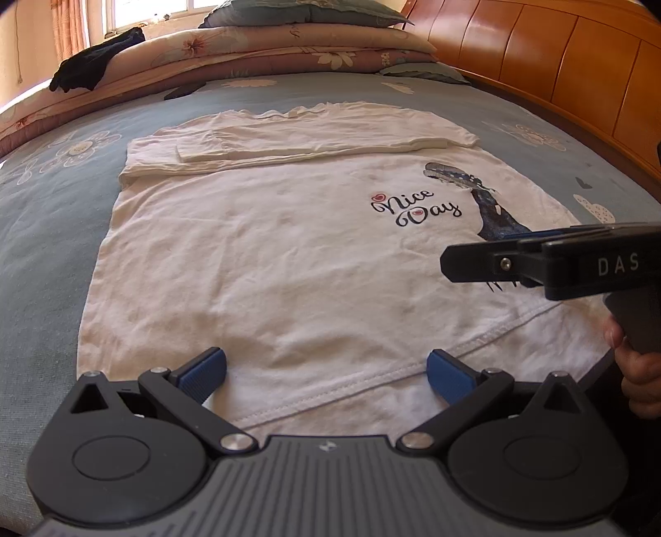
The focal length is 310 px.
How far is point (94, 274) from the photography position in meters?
0.177

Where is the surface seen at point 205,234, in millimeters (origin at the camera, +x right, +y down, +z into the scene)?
(-88, -32, 211)

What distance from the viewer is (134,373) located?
135mm

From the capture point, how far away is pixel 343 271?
193 mm

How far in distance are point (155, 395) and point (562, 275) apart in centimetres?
13.2

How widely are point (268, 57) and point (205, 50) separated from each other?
0.687 feet

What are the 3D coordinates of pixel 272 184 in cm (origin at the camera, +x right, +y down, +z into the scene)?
(-4.9, -8.5, 26.7)

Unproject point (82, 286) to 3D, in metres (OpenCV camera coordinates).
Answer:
(-0.178, 0.005, 0.172)

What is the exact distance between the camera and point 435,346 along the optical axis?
0.157 meters

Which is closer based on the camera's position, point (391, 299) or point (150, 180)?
point (391, 299)

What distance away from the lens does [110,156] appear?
0.340m

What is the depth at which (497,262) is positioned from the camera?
11.8 cm

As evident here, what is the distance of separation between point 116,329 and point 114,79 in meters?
0.973

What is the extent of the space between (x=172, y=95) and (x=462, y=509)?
2.956 feet

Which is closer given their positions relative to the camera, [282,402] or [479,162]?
[282,402]

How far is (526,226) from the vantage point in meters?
0.249

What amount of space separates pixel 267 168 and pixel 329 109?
0.249 metres

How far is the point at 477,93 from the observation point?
2.773 feet

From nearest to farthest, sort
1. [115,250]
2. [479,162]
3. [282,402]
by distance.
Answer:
1. [282,402]
2. [115,250]
3. [479,162]

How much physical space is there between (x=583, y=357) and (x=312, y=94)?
2.129 ft

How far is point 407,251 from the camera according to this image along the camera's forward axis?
0.687ft

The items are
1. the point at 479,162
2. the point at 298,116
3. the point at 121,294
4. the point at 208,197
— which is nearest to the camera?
the point at 121,294

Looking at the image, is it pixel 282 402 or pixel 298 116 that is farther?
pixel 298 116
